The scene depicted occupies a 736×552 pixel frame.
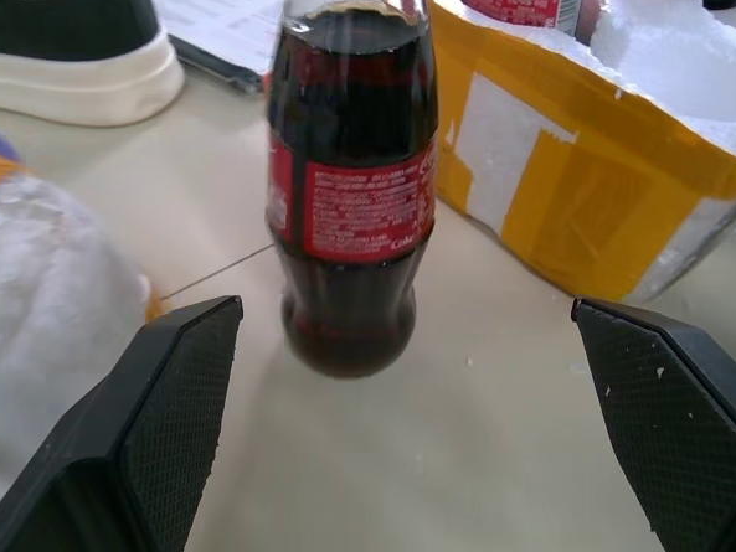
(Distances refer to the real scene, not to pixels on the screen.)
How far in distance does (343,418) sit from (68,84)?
24.9cm

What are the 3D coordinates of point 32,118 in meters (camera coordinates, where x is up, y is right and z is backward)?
(0.098, -0.208, -0.298)

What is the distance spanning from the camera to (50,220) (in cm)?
14.1

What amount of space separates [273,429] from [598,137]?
0.160 m

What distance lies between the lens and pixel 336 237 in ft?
0.457

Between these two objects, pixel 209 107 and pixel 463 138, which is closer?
pixel 463 138

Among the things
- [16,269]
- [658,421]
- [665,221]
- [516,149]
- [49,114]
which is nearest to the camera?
[658,421]

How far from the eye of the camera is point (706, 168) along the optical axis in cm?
15.2

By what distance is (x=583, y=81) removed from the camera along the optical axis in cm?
16.9

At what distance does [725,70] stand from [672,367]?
0.177 metres

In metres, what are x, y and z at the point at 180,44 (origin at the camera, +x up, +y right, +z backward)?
(0.161, -0.130, -0.335)

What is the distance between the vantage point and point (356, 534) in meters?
0.163

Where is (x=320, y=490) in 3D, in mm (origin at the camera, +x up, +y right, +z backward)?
(-76, -17, -171)

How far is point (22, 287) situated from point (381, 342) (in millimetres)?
118

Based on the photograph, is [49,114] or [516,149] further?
[49,114]

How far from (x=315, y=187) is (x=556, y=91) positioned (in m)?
0.105

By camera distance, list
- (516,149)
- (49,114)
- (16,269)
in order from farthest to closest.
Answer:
(49,114) > (516,149) > (16,269)

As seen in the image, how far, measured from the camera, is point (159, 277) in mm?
227

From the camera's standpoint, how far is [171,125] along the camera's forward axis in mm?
300

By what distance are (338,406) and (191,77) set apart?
25.8 cm

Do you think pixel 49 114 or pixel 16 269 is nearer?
pixel 16 269

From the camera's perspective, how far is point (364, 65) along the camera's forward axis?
0.373 ft

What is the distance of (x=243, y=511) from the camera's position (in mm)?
165
